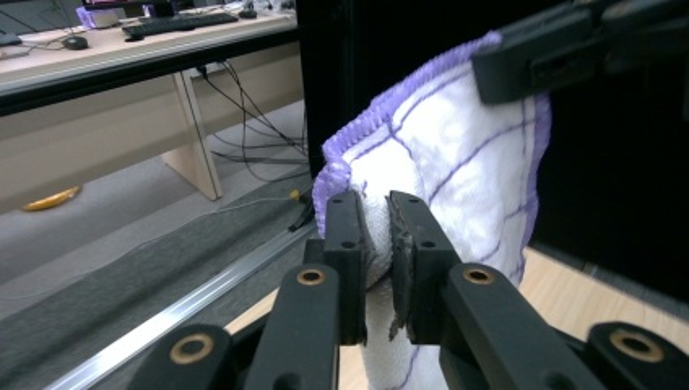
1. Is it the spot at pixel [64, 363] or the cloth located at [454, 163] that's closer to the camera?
That would be the cloth located at [454, 163].
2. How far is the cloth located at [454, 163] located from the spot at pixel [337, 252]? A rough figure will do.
About 7 cm apart.
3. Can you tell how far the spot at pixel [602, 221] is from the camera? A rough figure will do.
Its depth is about 86 cm.
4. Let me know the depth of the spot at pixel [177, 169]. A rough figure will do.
Maybe 182 cm.
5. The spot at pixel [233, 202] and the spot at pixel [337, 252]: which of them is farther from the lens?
The spot at pixel [233, 202] is further away.
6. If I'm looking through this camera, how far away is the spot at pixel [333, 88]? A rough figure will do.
136 cm, roughly.
